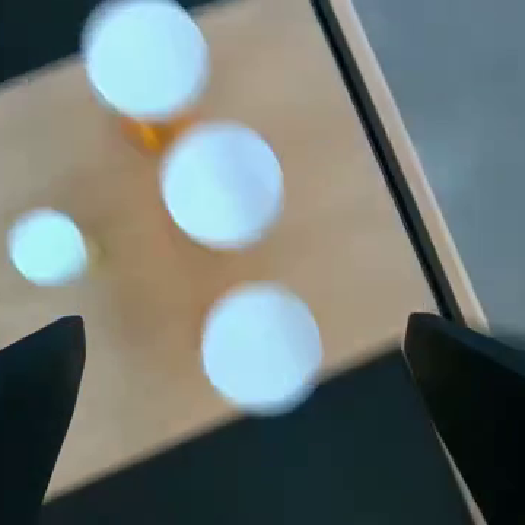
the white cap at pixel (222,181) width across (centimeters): 4.5
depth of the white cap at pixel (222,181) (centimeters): 17.7
